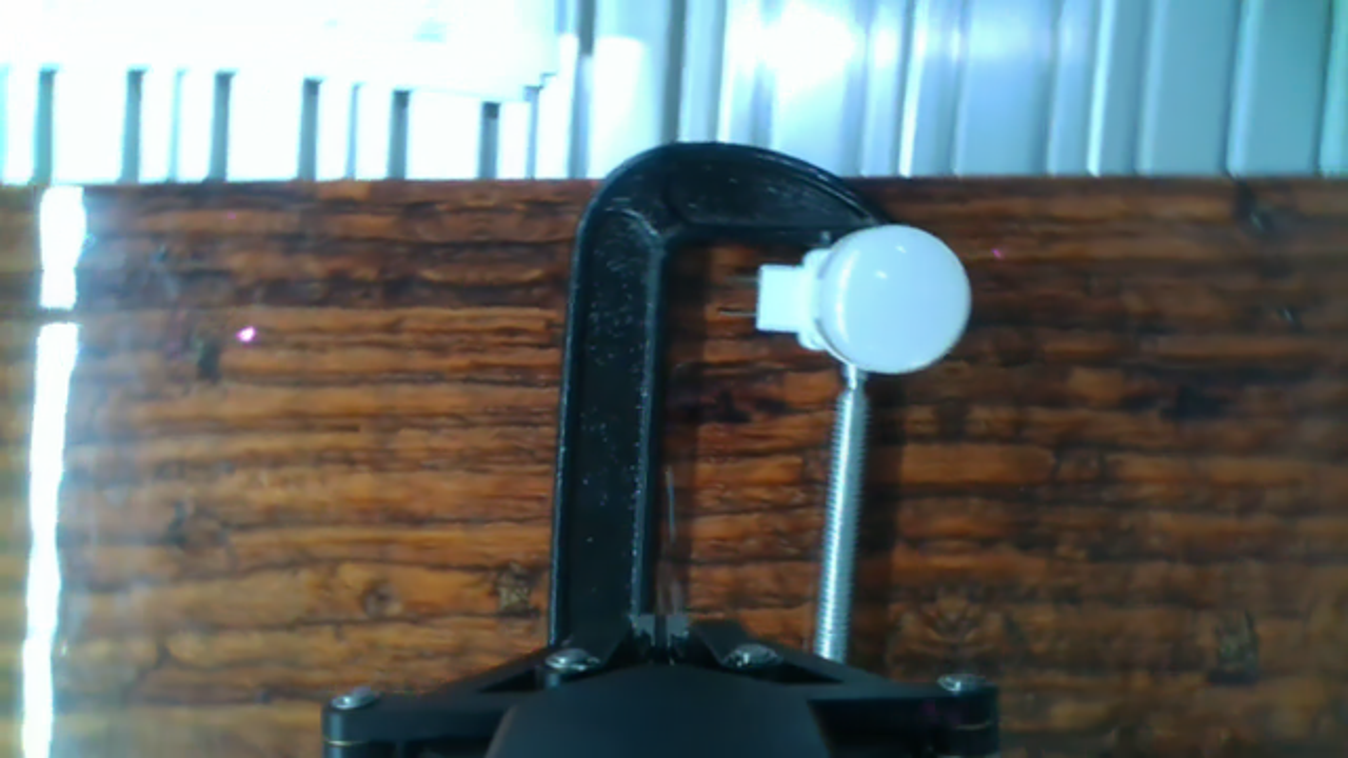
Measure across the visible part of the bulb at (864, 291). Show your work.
Real size: about 4.5 cm
Opposite edges: (864, 230), (864, 369)
Size in the image = 369 - 230 = 139 px
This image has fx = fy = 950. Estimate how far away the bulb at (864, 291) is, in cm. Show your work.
Depth = focal length * real size / size in the image = 950 * 4.5 / 139 = 30.8 cm
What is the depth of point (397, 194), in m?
0.42
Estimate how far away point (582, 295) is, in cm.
40.8
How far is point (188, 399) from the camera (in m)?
0.42
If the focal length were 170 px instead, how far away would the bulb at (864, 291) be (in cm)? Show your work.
Depth = focal length * real size / size in the image = 170 * 4.5 / 139 = 5.5 cm
